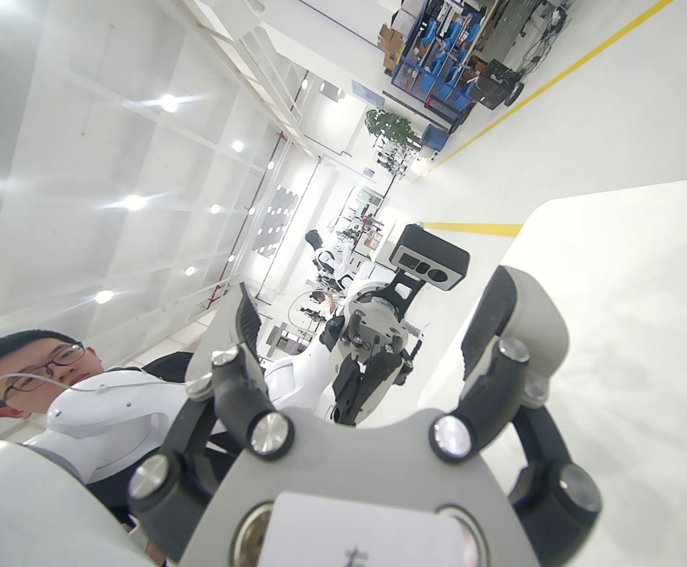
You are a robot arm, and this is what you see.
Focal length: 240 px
Looking at this photo, what's the depth of the spot at (628, 59)? (in centimeters) Round it. Answer: 144 centimetres.
Looking at this photo, what's the depth of the spot at (314, 225)? (in centimeters) Round it. Answer: 735 centimetres.
Looking at this photo, what's the depth of the spot at (139, 133)? (in centimeters) Round it. Answer: 421 centimetres.
Looking at this photo, what's the depth of the spot at (512, 48)? (in centimeters) Round it. Answer: 333 centimetres.
Looking at this photo, what's the depth of the spot at (384, 313)? (in centimeters) Round it. Answer: 26 centimetres.
Looking at this photo, what's the depth of the spot at (201, 238)? (in centimeters) Round it. Answer: 617 centimetres.
Depth reading at the spot at (274, 333)? (in centimeters) Round it. Answer: 648 centimetres.
Estimate, in the real 3D scene, the distance from the spot at (314, 225) to the spot at (628, 59). (in centimeters) Round it. Answer: 670 centimetres.
